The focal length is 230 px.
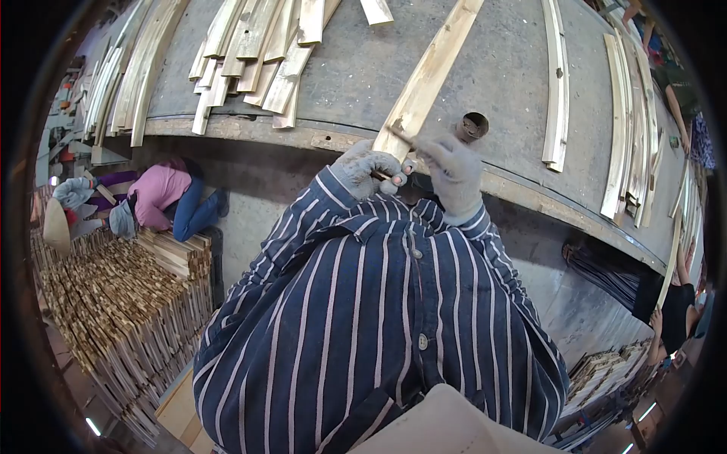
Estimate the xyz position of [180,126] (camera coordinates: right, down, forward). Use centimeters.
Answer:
(-53.3, -29.1, 45.8)

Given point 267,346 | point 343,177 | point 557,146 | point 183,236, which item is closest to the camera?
point 267,346

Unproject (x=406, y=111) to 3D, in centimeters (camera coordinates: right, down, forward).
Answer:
(5.8, -16.7, 29.9)

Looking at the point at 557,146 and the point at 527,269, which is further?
the point at 527,269

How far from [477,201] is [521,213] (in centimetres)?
122.6

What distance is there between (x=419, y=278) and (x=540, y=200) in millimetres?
469

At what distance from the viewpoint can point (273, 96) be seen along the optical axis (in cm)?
39.6

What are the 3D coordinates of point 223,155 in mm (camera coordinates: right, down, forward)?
(-946, -484, 1274)

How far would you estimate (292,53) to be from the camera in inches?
14.53

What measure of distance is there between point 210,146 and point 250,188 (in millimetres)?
444

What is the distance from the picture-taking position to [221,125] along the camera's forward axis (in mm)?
454

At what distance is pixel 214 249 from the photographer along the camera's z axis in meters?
1.357

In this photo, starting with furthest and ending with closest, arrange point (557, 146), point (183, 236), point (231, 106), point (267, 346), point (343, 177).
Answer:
point (183, 236)
point (231, 106)
point (557, 146)
point (343, 177)
point (267, 346)

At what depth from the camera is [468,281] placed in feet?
0.646

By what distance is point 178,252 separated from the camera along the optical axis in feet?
3.506

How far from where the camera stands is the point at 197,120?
0.429 m

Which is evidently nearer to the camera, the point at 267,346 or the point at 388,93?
the point at 267,346

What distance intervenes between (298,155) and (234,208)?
573mm

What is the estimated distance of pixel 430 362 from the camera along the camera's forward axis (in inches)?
5.51

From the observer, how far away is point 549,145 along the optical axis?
1.265 ft

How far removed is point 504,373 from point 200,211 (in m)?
1.491

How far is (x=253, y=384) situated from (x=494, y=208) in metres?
1.432

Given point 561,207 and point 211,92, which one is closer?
point 211,92
